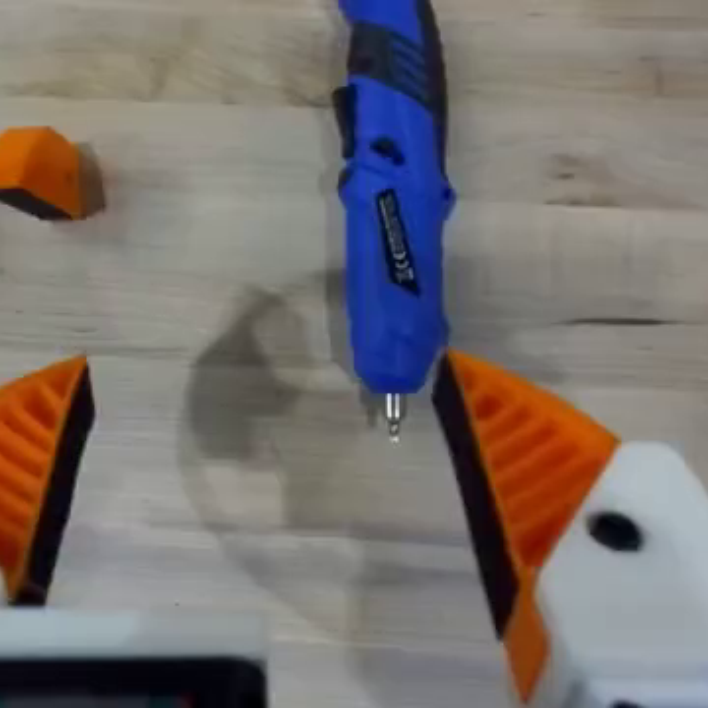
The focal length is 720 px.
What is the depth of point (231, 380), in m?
0.383
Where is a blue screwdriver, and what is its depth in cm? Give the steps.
Position in the image: (390, 101)
Edge pixels: (346, 221), (448, 215)
Span in pixels = √((448 − 346)² + (221 − 215)²) = 102 px
True span ≈ 4.9 cm
Distance from the camera = focal length × true span / span in pixels = 720 × 4.9 / 102 = 34.6 cm
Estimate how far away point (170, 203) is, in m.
0.383
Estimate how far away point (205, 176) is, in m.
0.382
